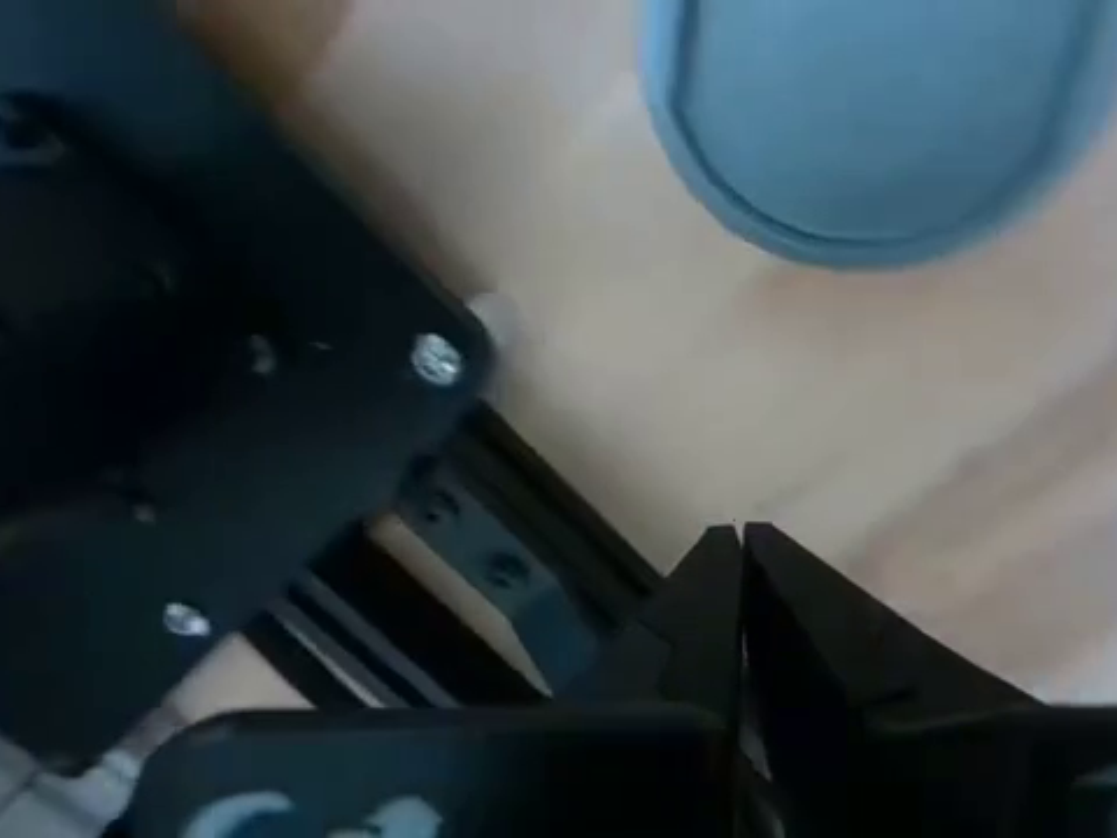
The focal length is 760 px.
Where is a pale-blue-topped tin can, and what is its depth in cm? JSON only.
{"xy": [890, 115], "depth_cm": 13.0}
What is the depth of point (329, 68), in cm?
14.8
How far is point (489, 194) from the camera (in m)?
0.153
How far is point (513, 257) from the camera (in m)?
0.158
